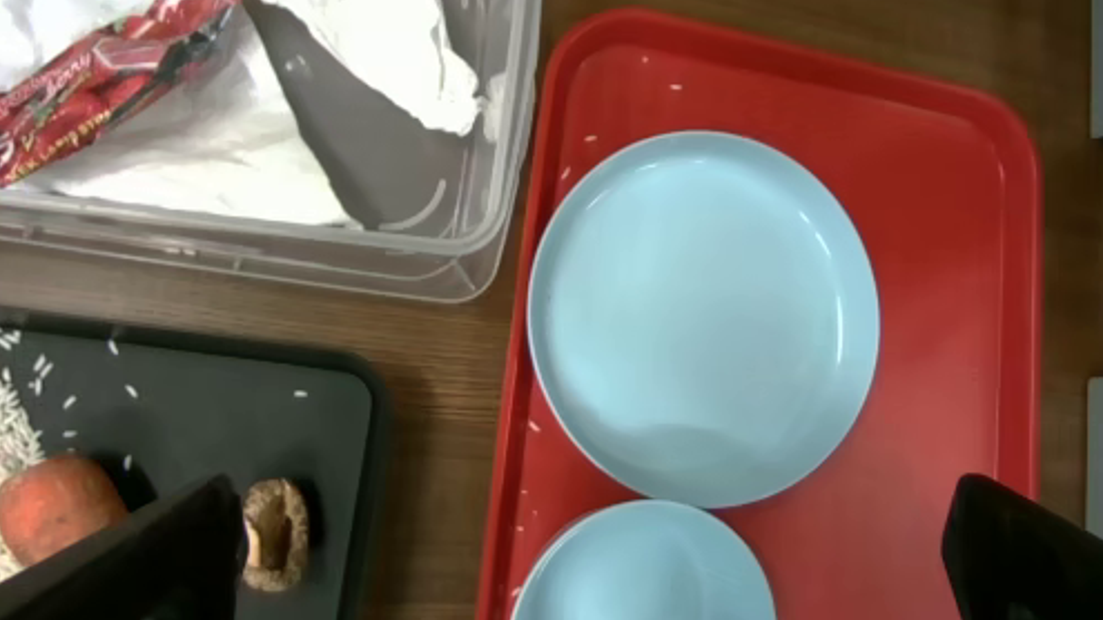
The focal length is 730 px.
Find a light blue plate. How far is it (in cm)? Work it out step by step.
Location: (705, 328)
Endpoints: (669, 498), (738, 136)
Apparent span = sqrt((738 - 669)^2 + (498 - 136)^2) = 369 px
True span ≈ 18.4 cm
Distance from the camera = focal length * true span / apparent span = 730 * 18.4 / 369 = 36.4 cm
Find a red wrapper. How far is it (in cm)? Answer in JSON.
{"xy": [16, 130], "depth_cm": 27.7}
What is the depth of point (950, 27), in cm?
44.5
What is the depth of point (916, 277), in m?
0.411
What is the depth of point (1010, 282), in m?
0.423
